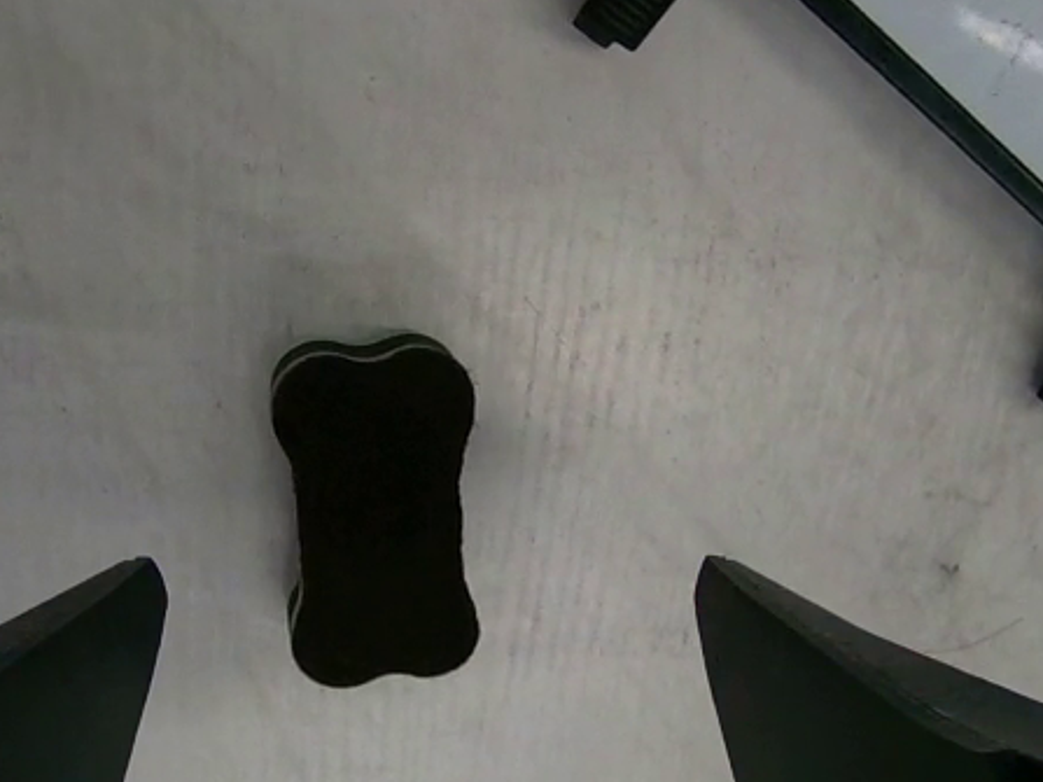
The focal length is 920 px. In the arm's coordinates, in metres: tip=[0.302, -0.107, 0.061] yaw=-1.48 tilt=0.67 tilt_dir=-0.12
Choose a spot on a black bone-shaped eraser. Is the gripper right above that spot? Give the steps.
Black bone-shaped eraser: at (374, 512)
Going straight down, the gripper lands at: (400, 518)
Gap right in the image ≈ -0.005 m
Gap up in the image ≈ 0.001 m
Image right, in the arm's axes = (cos(yaw), sin(yaw)) = (cos(-1.48), sin(-1.48)) = (0.091, -0.996)
Image up, in the arm's axes = (-sin(yaw), cos(yaw)) = (0.996, 0.091)
Move = gap right · image right + gap up · image up = -0.005 · (0.091, -0.996) + 0.001 · (0.996, 0.091) = (0.001, 0.005) m
Target = tip + move = (0.302, -0.107) + (0.001, 0.005) = (0.303, -0.102) m
Length of the move = √(0.001² + 0.005²) = 0.005 m
Lined up (within 0.02 m)? 0.005 < 0.02, so yes
